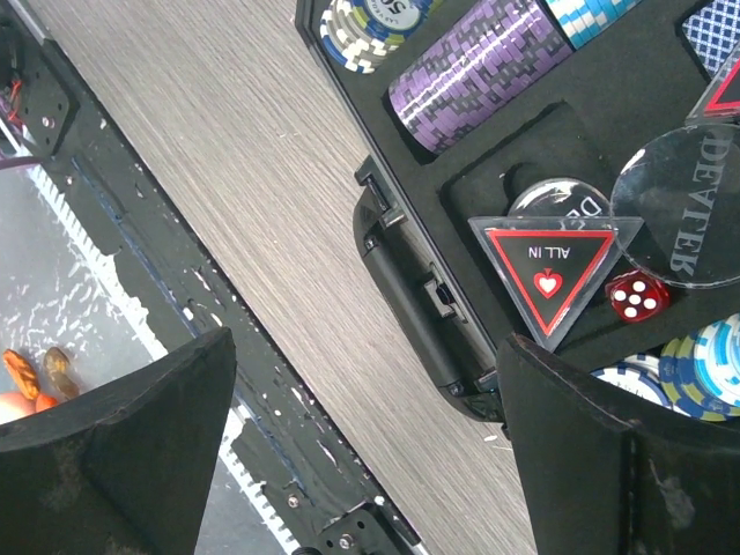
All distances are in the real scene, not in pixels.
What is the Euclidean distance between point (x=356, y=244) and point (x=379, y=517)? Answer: ~20.0 cm
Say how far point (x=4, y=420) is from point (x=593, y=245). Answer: Around 68.3 cm.
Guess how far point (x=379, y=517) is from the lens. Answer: 35.3 cm or so.
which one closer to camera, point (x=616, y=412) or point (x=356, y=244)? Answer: Pretty sure it's point (x=616, y=412).
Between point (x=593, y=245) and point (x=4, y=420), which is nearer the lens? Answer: Point (x=593, y=245), it seems.
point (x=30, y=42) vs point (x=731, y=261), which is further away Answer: Looks like point (x=30, y=42).
